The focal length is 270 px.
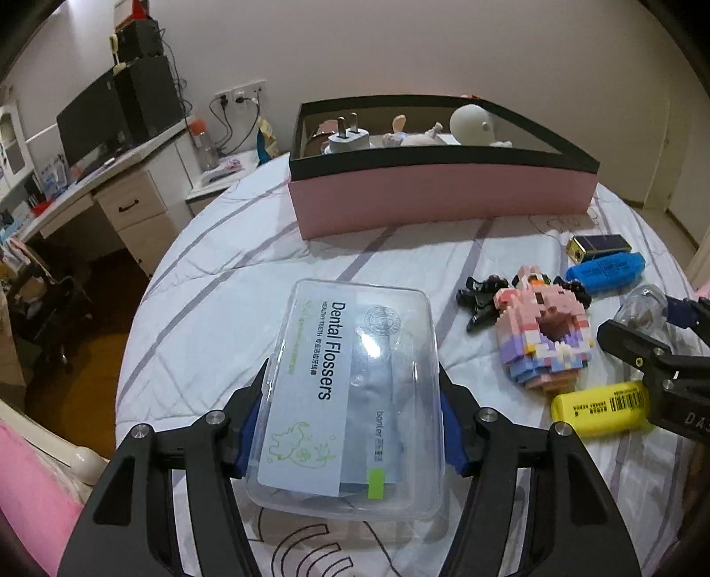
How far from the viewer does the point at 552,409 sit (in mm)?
88

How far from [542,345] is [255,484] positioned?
0.387 ft

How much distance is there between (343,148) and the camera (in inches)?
6.65

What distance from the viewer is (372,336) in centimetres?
9.6

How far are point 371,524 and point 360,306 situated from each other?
8.5 cm

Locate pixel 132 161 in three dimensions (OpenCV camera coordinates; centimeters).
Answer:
(-71.1, -43.0, 61.2)

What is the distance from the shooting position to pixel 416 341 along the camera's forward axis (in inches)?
3.87

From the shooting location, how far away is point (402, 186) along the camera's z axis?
16.6cm

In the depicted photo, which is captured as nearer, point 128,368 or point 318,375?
point 318,375

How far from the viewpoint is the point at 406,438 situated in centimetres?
7.5

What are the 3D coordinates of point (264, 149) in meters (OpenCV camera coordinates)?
(-0.354, -0.604, 1.004)

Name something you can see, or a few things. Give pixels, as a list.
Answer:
- monitor (97, 124)

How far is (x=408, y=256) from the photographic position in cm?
16.4

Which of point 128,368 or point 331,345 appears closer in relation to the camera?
point 331,345

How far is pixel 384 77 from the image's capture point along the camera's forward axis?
37.83 inches

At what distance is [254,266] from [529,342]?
16.0cm

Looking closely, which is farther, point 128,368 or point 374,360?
point 128,368

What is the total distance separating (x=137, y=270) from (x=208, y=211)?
1.674m
